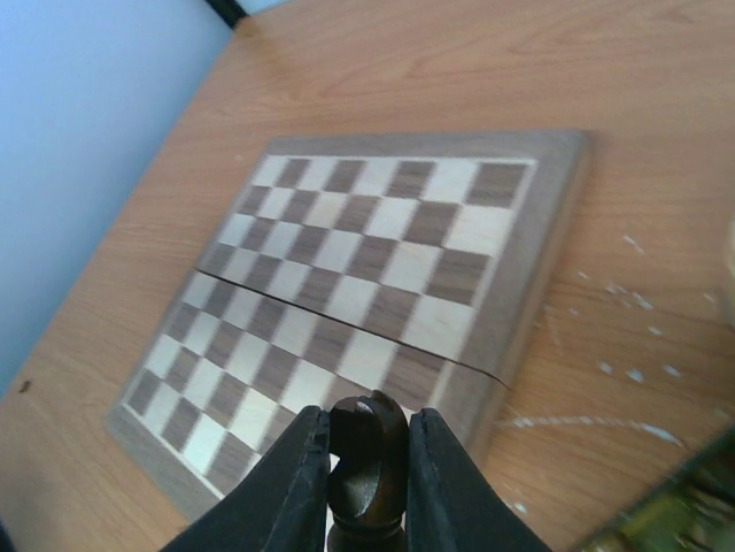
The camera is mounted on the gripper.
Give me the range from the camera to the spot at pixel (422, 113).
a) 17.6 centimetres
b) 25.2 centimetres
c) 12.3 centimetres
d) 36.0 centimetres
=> d
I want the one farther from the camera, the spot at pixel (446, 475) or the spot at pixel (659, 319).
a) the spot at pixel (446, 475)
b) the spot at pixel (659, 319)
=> b
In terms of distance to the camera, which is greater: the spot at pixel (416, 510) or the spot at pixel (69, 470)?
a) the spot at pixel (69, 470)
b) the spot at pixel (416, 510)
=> a
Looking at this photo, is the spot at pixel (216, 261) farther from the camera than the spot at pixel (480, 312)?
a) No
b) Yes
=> b
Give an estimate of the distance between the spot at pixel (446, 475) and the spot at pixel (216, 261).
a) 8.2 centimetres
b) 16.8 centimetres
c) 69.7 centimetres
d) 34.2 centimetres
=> d
